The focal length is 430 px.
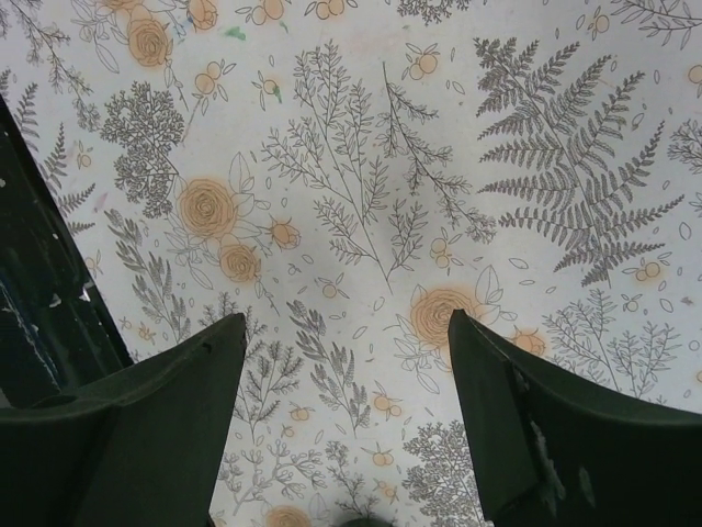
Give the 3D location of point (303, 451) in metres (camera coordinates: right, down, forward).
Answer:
(-0.037, 0.140, 0.327)

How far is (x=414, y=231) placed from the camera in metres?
0.268

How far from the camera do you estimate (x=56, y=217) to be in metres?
0.312

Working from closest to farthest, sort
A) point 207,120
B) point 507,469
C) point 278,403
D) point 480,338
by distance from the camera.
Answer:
point 507,469 → point 480,338 → point 207,120 → point 278,403

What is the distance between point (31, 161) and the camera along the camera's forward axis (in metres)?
0.303

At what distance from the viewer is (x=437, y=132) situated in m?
0.251

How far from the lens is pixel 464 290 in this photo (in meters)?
0.273

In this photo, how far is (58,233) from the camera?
1.034 feet

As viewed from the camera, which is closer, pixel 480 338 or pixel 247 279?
pixel 480 338

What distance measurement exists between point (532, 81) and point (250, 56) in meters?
0.163

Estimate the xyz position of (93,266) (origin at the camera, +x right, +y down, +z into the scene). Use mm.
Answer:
(-188, -1, 311)

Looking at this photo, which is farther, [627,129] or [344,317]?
[344,317]

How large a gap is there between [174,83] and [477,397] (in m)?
0.256

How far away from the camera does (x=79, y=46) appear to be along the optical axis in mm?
270

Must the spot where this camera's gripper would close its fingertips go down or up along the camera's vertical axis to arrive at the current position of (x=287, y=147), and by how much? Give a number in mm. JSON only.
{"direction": "up", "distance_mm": 94}

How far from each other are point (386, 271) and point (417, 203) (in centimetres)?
4.7

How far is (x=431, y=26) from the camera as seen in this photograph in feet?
0.776

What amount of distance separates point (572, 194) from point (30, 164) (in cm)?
36.2

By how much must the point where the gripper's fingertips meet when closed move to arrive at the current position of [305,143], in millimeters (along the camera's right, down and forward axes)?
(-27, -96, 115)

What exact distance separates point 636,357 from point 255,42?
0.303 metres

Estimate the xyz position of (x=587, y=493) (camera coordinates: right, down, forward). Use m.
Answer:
(0.036, 0.034, 0.064)

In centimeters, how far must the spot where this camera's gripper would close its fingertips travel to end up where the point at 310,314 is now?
14.8

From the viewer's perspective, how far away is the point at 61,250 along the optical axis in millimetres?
318

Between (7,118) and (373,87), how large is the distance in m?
0.255

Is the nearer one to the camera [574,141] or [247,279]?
[574,141]

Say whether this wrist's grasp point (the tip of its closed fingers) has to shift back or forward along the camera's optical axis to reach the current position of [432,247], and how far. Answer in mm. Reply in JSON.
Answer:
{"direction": "forward", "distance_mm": 120}

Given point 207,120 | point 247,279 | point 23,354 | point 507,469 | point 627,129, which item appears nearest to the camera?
point 507,469
